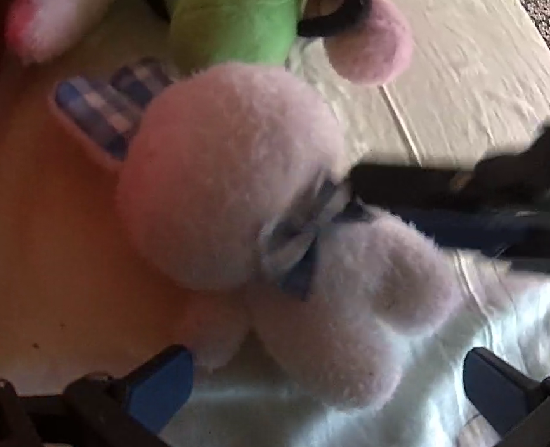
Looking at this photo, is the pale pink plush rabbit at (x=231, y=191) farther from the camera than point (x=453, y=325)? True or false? False.
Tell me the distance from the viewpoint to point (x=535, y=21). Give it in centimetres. 61.8 cm.
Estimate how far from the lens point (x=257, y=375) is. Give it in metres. 0.163 m.
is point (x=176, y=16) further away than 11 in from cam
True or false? False.
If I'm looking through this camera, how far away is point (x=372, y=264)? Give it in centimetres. 12.7 cm.
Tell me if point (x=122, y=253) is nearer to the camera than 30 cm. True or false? True.
